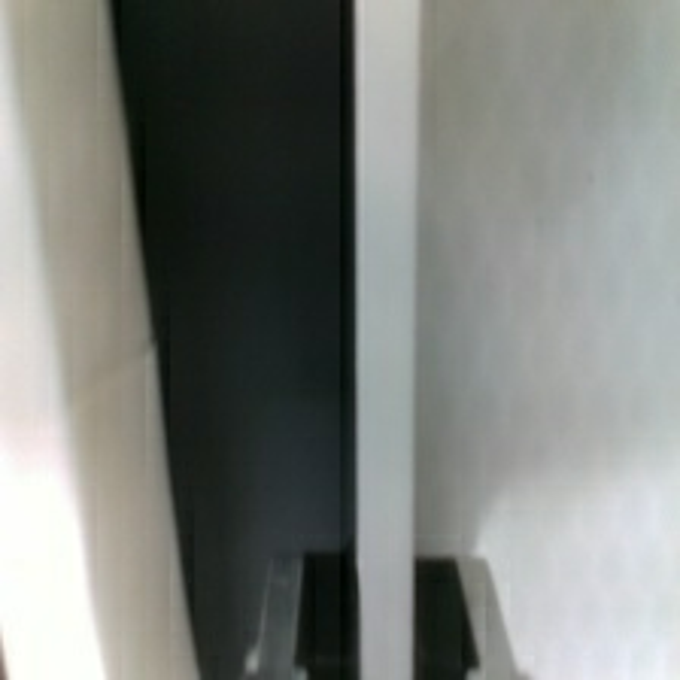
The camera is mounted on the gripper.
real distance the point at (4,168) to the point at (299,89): 53 mm
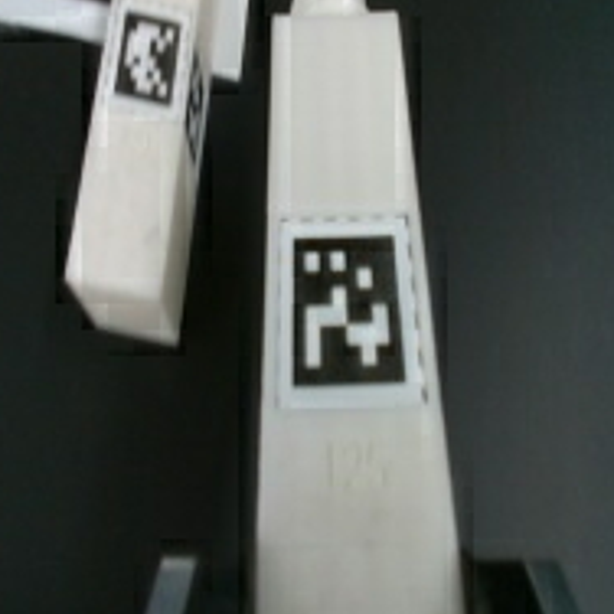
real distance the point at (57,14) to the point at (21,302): 71 mm
